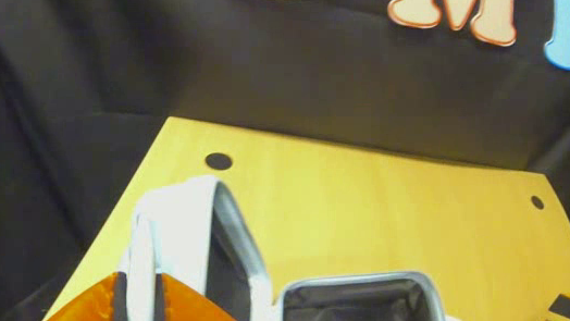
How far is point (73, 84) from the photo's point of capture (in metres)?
0.66

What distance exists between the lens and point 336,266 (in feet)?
1.79

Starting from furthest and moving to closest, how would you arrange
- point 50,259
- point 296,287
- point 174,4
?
point 50,259 → point 174,4 → point 296,287

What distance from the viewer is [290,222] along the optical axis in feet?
1.98

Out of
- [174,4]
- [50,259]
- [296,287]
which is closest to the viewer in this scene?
[296,287]

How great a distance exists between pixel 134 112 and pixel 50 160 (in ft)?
0.90

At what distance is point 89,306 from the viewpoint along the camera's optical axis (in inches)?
3.89

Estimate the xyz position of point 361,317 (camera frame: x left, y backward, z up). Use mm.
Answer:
(-122, -416, -228)

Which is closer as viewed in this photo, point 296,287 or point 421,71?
point 296,287

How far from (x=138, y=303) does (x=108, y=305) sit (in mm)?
11

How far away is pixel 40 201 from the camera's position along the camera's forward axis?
29.73 inches

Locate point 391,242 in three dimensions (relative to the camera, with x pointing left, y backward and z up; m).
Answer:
(-0.207, -0.613, -0.166)

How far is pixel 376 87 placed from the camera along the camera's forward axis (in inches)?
28.38

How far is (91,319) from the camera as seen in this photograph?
0.300ft

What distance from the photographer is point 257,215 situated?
59.8cm

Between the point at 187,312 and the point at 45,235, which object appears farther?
the point at 45,235

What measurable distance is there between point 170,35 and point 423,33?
528 mm

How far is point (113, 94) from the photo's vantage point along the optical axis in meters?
0.72

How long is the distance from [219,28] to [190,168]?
0.32 m

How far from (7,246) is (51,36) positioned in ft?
2.04

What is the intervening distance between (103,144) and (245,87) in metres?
0.40

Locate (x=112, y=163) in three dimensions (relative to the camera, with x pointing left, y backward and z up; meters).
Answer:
(0.446, -0.826, -0.015)
